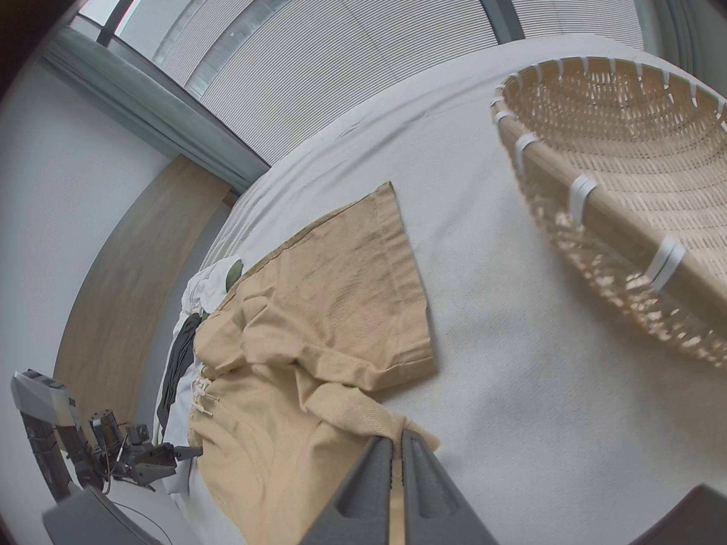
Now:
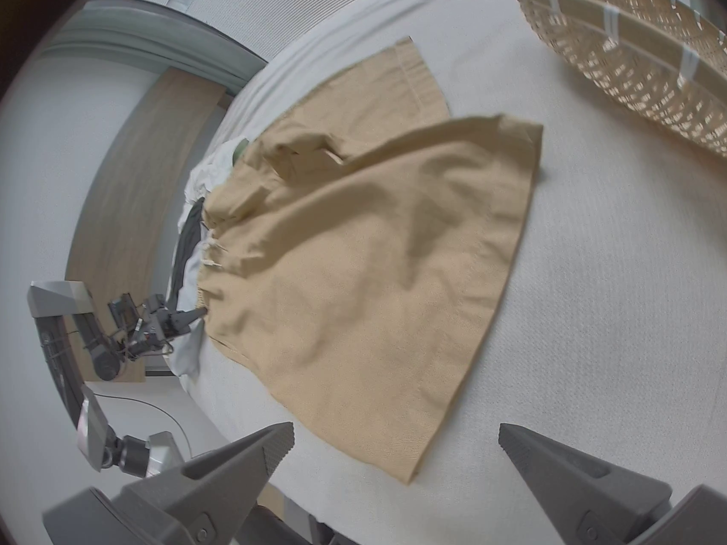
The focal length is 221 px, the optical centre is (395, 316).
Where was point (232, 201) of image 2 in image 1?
[219, 357]
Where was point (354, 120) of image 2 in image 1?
[334, 298]
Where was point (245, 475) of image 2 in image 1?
on the gripper
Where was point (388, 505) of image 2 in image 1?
out of view
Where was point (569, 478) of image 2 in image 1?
on the gripper
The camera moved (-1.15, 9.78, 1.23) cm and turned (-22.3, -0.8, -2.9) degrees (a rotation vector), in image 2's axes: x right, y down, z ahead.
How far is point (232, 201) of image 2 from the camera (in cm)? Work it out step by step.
In image 1: (219, 357)
Lens distortion: too large to triangulate
Depth by eye ≈ 22.5 cm
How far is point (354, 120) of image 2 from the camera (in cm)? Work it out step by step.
In image 1: (334, 298)
Lens distortion: too large to triangulate
Depth by eye ≈ 17.3 cm
